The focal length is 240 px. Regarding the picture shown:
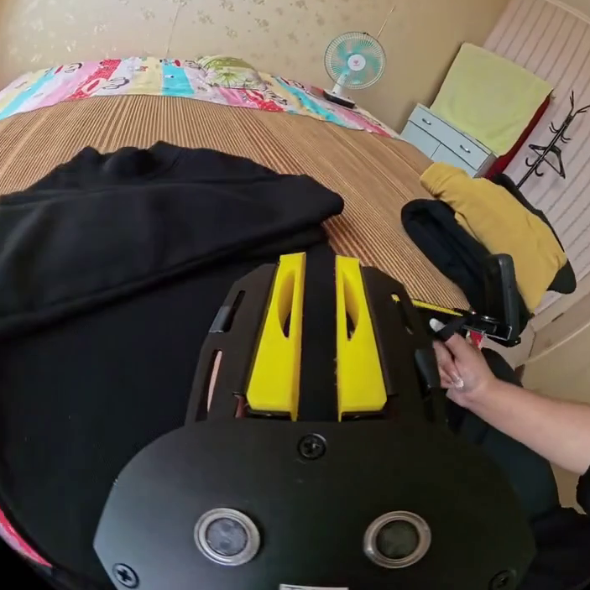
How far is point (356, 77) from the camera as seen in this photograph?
142.4 centimetres

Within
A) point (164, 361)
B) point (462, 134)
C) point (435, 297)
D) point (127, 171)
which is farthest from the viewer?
point (462, 134)

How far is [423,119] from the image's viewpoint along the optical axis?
223.2cm

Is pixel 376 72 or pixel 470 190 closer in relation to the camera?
pixel 470 190

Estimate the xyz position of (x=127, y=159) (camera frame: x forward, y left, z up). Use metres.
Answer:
(0.338, 0.323, 0.235)

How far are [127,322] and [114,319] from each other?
0.70 inches

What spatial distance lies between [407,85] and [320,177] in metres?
2.808

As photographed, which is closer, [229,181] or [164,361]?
[164,361]

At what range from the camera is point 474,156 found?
1939 millimetres

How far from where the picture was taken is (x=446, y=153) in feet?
7.191

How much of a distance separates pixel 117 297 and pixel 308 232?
320 millimetres

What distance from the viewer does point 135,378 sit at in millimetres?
222

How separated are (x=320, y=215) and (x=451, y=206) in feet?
1.104

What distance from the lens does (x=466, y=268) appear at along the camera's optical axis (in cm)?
48.8

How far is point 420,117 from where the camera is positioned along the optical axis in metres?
2.245

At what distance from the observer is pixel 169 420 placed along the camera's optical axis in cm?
21.3

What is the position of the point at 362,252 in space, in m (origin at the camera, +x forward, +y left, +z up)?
(0.493, -0.147, 0.092)

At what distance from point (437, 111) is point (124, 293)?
3642mm

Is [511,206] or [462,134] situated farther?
[462,134]

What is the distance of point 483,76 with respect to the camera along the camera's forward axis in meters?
1.404

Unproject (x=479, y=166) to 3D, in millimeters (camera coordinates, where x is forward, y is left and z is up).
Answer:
(1938, -2142, 1456)

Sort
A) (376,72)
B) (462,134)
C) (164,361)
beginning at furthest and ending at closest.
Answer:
(462,134), (376,72), (164,361)

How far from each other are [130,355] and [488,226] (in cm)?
69.0
